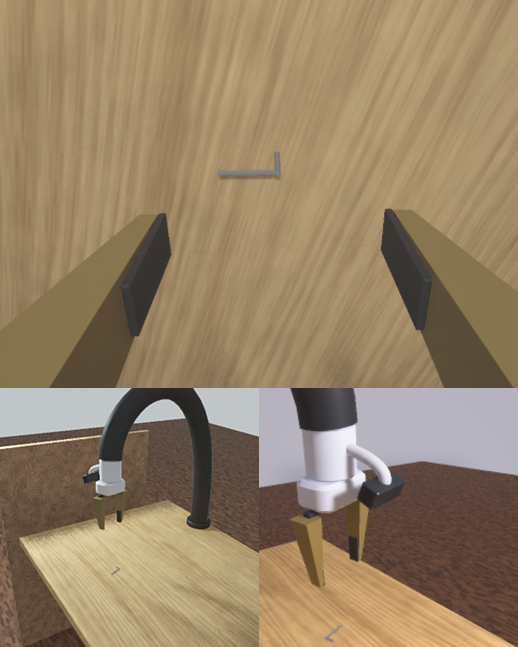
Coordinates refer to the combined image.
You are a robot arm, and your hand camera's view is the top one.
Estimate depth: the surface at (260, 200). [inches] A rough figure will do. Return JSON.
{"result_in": 11}
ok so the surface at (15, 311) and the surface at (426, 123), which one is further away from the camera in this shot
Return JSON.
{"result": "surface at (15, 311)"}
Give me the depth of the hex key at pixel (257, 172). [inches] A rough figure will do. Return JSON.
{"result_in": 11}
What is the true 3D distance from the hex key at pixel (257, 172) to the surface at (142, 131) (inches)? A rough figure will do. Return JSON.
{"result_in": 3}
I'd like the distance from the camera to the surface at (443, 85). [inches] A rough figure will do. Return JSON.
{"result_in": 9}
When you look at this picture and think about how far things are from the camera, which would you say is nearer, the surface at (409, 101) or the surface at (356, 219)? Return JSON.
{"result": "surface at (409, 101)"}
